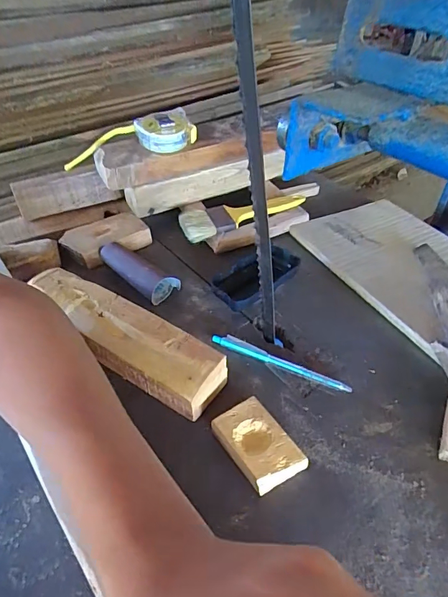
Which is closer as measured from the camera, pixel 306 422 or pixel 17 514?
pixel 17 514

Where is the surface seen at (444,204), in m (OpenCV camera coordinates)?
(0.372, -0.159, 0.701)

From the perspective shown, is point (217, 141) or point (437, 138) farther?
point (217, 141)

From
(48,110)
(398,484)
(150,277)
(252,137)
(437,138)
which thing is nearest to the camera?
(437,138)

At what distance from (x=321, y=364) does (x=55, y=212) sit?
16.09 inches

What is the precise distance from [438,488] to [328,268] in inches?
10.26

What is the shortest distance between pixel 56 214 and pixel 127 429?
41.7 cm

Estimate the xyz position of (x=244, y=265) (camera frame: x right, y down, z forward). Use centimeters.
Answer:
(2.3, -3.8, 48.1)

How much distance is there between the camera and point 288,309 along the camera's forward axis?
46.2 cm

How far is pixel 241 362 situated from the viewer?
407 mm

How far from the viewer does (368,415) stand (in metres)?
0.364

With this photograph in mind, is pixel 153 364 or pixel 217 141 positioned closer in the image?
pixel 153 364

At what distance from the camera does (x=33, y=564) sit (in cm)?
27.9

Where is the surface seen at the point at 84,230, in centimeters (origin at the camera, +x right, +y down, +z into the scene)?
(-17.9, -8.7, 53.1)

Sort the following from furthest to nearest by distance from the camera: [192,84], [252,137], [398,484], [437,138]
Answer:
[192,84] → [398,484] → [252,137] → [437,138]

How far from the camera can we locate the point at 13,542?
0.289m

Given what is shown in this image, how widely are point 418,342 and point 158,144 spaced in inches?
14.53

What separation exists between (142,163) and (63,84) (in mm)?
1199

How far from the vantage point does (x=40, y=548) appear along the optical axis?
0.286 metres

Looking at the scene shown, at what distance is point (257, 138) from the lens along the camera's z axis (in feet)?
0.906

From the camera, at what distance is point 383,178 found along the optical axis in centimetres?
214.5

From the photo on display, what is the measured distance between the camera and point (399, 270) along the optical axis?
0.484 meters

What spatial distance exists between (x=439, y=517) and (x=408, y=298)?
22.4 centimetres
